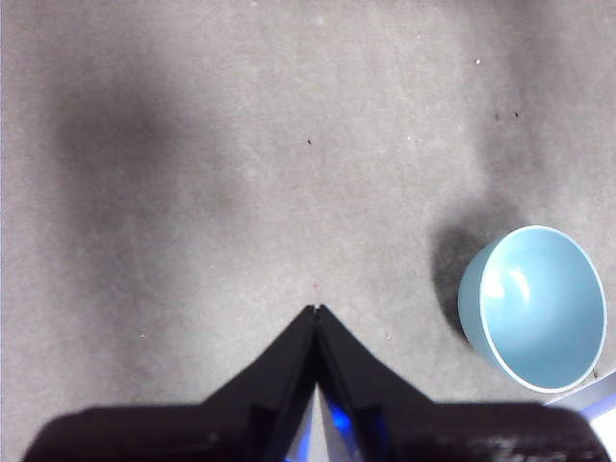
Question: Would you mind estimating how wide the blue bowl seen at <531, 298> is? Give it in inches.
Answer: 4.5 inches

Question: What's the camera depth reading for the blue bowl seen at <531, 298>? Give it in inches.
Answer: 14.5 inches

